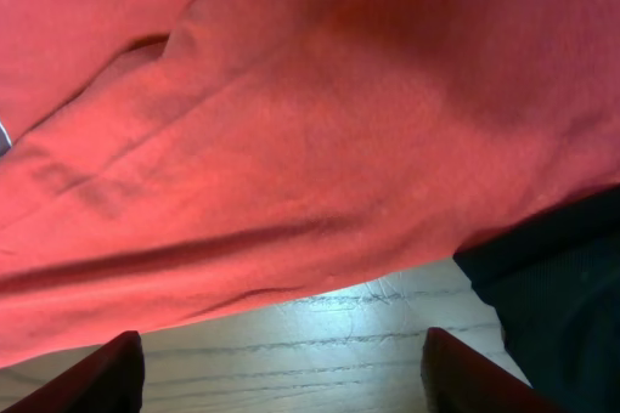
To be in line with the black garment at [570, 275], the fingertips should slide 0.115 meters to the right.
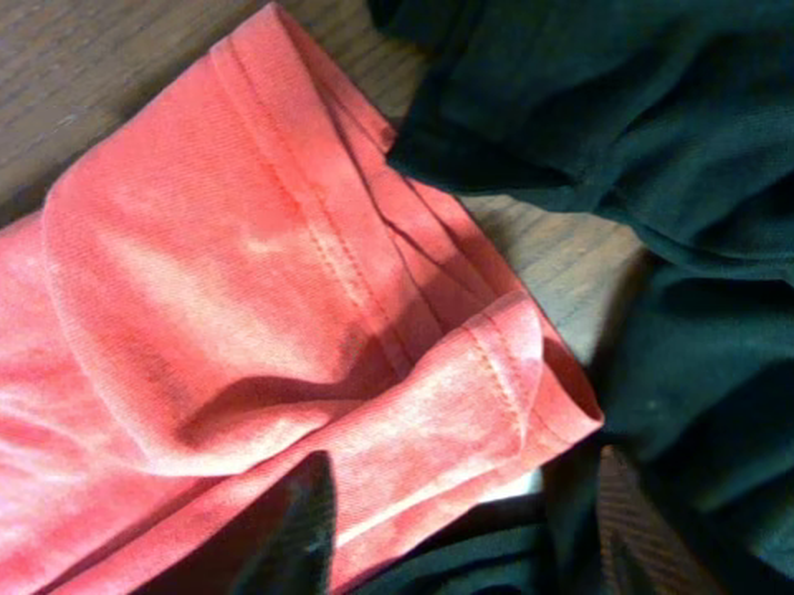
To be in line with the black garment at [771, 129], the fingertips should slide 0.073 meters to the right.
